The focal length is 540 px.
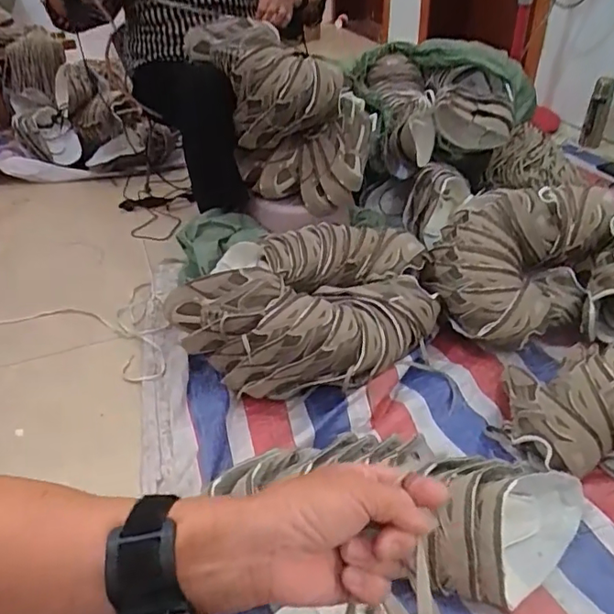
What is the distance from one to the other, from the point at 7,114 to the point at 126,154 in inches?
32.69

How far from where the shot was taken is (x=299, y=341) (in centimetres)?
94.5

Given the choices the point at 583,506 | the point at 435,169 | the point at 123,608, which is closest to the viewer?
the point at 123,608

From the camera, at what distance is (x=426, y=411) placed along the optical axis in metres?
0.98

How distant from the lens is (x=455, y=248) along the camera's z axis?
1.11 m

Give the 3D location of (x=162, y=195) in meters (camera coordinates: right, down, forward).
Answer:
(-0.479, -0.369, 1.788)

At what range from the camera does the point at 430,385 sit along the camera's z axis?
3.387 ft

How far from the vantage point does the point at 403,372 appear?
3.461ft

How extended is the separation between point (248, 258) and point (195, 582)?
0.92 meters

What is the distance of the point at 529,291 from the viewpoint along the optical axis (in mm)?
1053

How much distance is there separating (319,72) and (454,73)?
0.56 m

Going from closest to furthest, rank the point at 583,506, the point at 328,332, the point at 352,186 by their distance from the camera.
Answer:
1. the point at 583,506
2. the point at 328,332
3. the point at 352,186

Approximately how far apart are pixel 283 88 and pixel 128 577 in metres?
1.04

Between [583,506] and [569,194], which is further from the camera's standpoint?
[569,194]

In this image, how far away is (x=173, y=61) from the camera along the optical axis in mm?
1578

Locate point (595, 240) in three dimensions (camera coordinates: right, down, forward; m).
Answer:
(0.587, -0.135, 1.097)

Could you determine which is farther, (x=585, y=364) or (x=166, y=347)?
(x=166, y=347)

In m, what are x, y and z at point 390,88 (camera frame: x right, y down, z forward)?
(0.242, -0.631, 1.555)

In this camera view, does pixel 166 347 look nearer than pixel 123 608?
No

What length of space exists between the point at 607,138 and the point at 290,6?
1375mm

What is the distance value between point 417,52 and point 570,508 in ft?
4.27

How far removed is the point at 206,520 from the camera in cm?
28.2

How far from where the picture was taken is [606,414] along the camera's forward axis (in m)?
0.83
